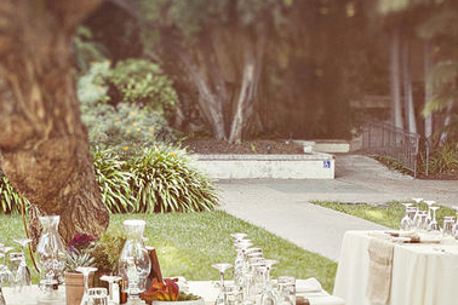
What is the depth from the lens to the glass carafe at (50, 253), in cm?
256.0
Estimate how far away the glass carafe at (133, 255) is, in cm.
273.8
